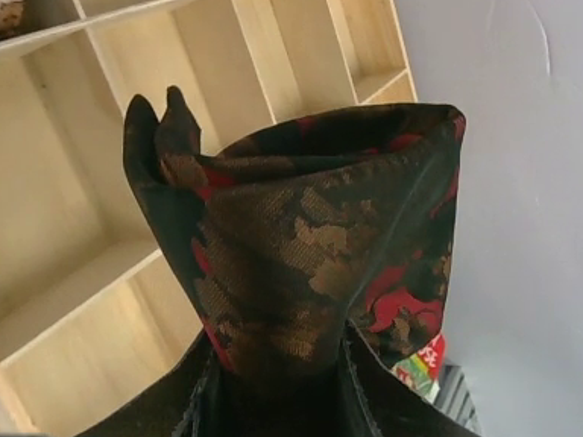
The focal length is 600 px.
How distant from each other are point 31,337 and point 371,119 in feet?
0.572

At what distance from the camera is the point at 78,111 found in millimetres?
291

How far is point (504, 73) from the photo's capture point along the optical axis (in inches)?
20.70

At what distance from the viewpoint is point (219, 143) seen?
1.290 ft

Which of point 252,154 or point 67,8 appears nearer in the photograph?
point 252,154

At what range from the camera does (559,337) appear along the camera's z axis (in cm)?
62.8

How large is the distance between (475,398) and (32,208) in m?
0.617

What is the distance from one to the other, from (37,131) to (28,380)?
0.120 m

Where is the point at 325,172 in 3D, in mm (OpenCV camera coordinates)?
(6, -8, 106)

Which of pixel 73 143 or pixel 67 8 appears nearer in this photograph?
pixel 67 8

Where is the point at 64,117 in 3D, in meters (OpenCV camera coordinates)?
(-0.113, -0.050, 0.298)

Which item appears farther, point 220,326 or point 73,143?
point 73,143

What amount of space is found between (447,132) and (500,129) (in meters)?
0.449

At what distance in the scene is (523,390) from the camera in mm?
691

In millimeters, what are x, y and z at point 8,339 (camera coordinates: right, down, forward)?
(-118, 50, 244)

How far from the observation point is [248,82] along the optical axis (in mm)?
368

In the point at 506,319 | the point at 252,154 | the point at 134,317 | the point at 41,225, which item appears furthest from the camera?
the point at 506,319

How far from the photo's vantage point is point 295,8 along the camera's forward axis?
0.445 m

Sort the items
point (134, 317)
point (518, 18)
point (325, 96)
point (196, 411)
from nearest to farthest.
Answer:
point (196, 411) < point (134, 317) < point (325, 96) < point (518, 18)

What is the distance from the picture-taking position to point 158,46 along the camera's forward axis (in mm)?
359

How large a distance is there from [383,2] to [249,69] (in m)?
0.211

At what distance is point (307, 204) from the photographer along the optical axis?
0.339ft

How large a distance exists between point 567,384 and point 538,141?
29.4 centimetres
